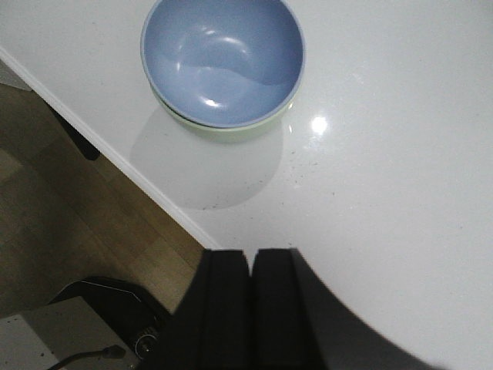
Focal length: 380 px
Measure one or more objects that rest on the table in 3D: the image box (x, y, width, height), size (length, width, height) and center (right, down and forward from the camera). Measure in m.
1. light green bowl: [153, 89, 140, 54]; [0.111, 0.030, 0.056]; [-0.020, -0.046, 0.334] m

